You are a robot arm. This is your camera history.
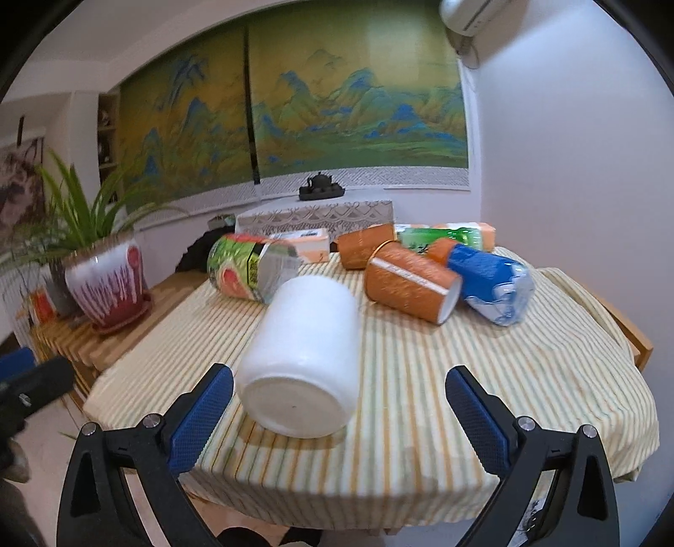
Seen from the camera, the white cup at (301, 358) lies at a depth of 0.121 metres.
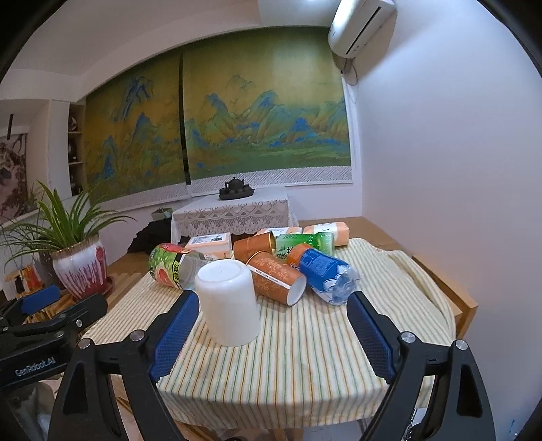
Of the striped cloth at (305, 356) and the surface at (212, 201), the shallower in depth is the striped cloth at (305, 356).
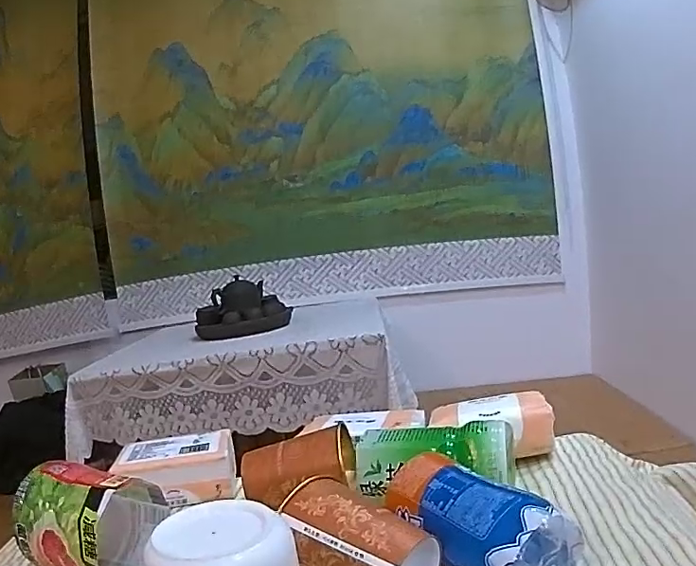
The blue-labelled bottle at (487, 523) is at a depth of 0.290 metres.
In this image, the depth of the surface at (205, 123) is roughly 1.834 metres.
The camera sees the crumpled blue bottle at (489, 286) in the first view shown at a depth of 0.218 metres.
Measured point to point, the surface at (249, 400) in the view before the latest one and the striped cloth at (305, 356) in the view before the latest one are 0.087 metres apart.
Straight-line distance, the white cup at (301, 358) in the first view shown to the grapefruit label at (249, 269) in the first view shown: 0.185 metres.
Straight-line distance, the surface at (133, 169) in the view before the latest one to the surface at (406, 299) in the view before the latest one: 2.336 metres.
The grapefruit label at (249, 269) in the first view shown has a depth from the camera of 0.277 metres.
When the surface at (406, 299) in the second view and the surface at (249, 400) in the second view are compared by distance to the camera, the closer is the surface at (249, 400) in the second view.
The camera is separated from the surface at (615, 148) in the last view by 1.545 metres.
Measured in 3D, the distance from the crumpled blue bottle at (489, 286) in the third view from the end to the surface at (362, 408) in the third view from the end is 0.161 metres.
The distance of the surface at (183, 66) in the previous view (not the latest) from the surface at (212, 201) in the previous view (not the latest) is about 1.479 metres.
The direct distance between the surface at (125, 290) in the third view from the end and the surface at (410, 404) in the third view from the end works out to 0.424 metres.
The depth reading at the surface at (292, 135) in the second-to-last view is 1.663 metres.
